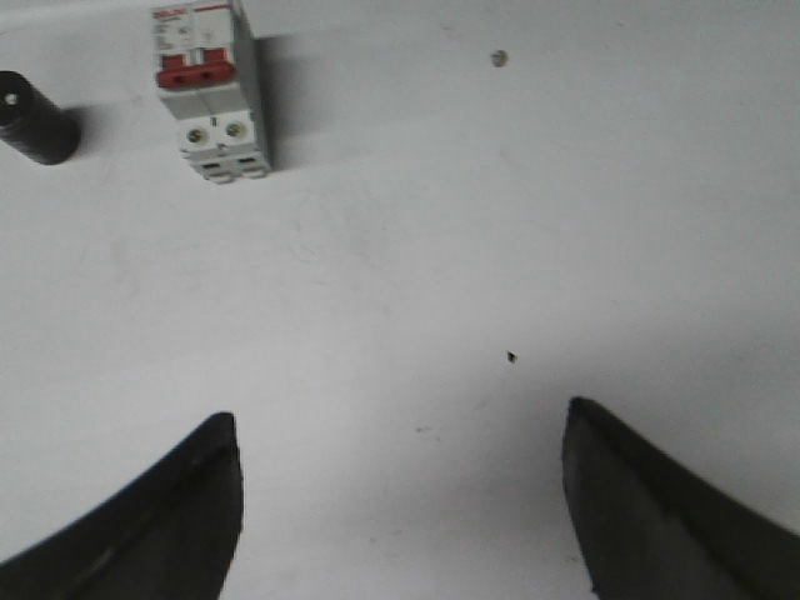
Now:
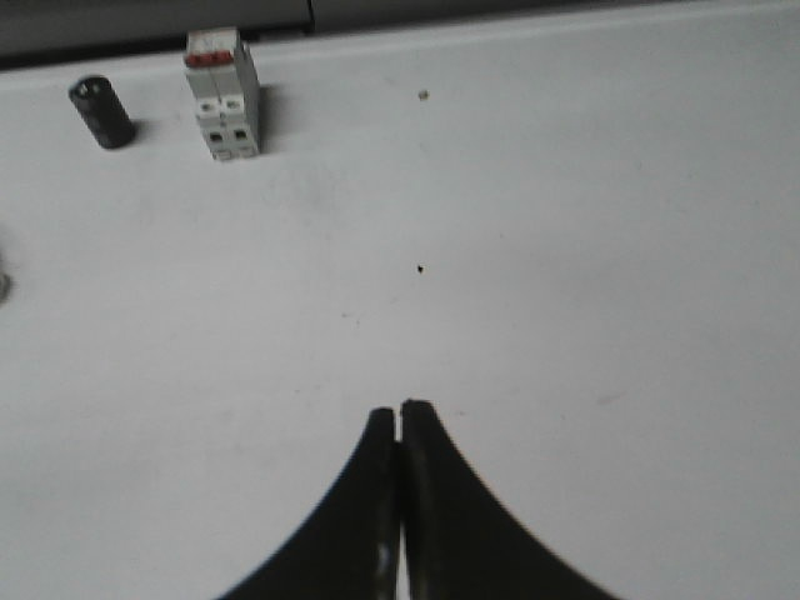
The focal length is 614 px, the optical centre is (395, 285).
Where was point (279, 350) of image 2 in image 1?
[350, 490]
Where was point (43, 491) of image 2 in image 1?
out of view
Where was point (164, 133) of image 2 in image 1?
[122, 130]
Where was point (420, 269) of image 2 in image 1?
[512, 357]
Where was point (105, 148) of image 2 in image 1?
[42, 164]
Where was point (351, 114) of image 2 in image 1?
[392, 92]
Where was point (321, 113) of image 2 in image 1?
[348, 90]
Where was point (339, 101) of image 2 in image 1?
[371, 68]
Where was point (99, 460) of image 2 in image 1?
out of view
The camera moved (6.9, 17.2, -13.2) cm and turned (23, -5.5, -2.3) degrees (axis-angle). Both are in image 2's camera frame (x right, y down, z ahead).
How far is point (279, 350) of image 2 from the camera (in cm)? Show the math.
Same point in image 1: (350, 490)
Lens distortion: small
Without the rotation = (350, 490) rotated by (-23, 5.5, 2.3) degrees = (390, 825)
Parallax in y = 825 - 350 = 475 px
Pixels from centre = 825 - 285 = 540 px
Depth = (focal length · move down - pixels from centre · move ahead) / parallax = (614 · 17.2 - 540 · (-13.2)) / 475 = (10560.8 - (-7128)) / 475 = 17688.8 / 475 = 37.2 cm
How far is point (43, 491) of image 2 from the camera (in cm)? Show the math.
Same point in image 1: out of view, so can't triangulate
Estimated depth ≈ 33.3 cm
